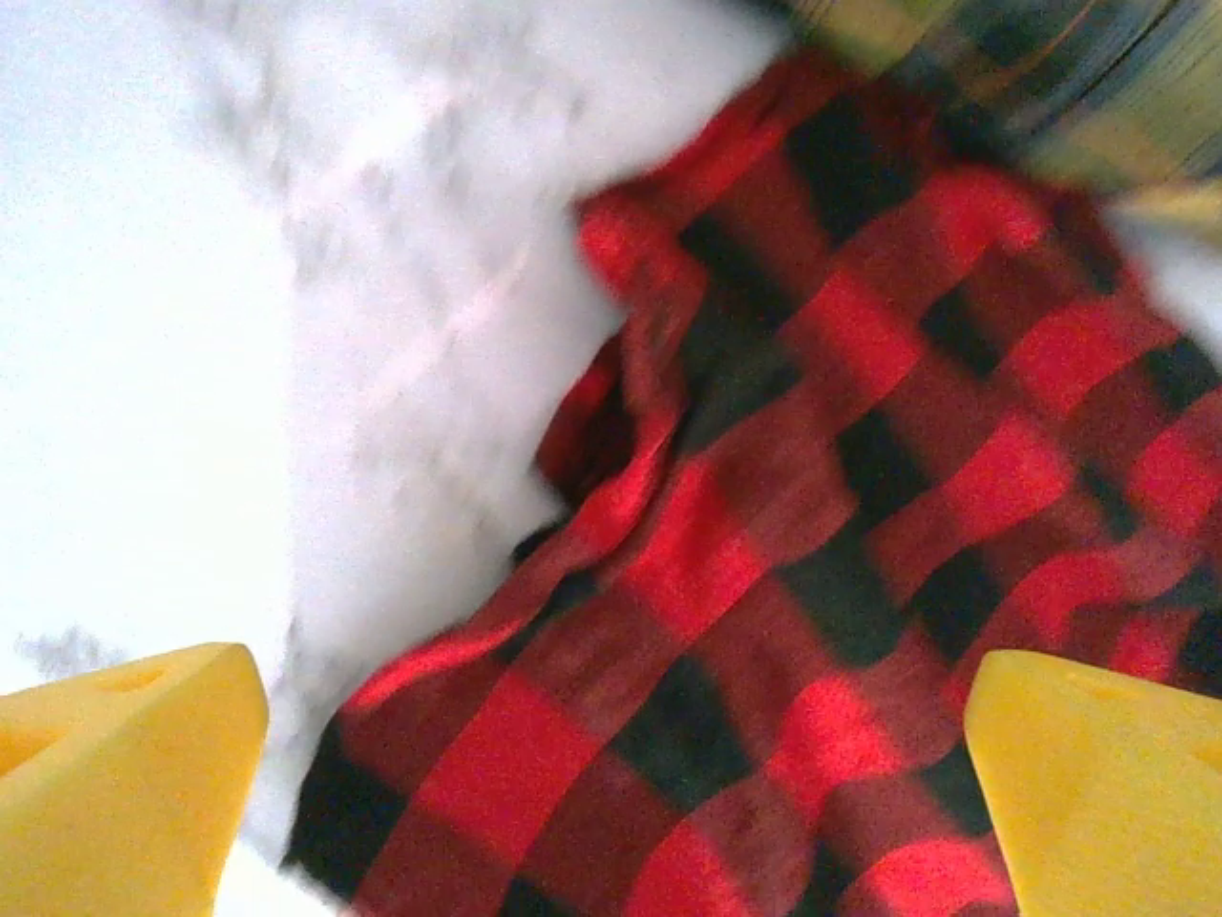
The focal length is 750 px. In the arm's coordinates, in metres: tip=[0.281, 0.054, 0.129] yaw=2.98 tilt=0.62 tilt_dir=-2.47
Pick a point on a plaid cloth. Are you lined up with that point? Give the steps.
Plaid cloth: at (888, 434)
Spot straight below the gripper: (427, 532)
Gap right in the picture ≈ 0.146 m
Gap up in the picture ≈ 0.027 m
Picture right, in the arm's axes = (cos(yaw), sin(yaw)) = (cos(2.98), sin(2.98)) = (-0.987, 0.161)
Picture up, in the arm's axes = (-sin(yaw), cos(yaw)) = (-0.161, -0.987)
Move = gap right × picture right + gap up × picture up = 0.146 × (-0.987, 0.161) + 0.027 × (-0.161, -0.987) = (-0.148, -0.003) m
Goal = tip + move = (0.281, 0.054) + (-0.148, -0.003) = (0.133, 0.051) m
Distance to move = √((-0.148)² + (-0.003)²) = 0.148 m
Lined up (within 0.02 m)? 0.148 ≥ 0.02, so no
